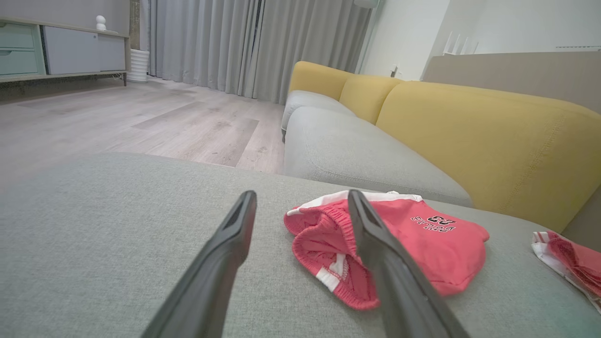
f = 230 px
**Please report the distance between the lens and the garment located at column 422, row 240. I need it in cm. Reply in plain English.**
Looking through the camera, the garment located at column 422, row 240 is about 28.3 cm away.

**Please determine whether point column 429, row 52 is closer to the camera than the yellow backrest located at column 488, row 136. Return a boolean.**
False

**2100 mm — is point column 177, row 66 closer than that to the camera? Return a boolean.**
False

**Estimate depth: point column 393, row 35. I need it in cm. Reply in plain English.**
The distance from the camera to point column 393, row 35 is 232.9 cm.

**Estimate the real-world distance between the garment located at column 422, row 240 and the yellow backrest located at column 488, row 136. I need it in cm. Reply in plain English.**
distance from the garment located at column 422, row 240 to the yellow backrest located at column 488, row 136 is roughly 70.7 cm

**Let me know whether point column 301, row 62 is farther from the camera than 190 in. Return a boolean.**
False

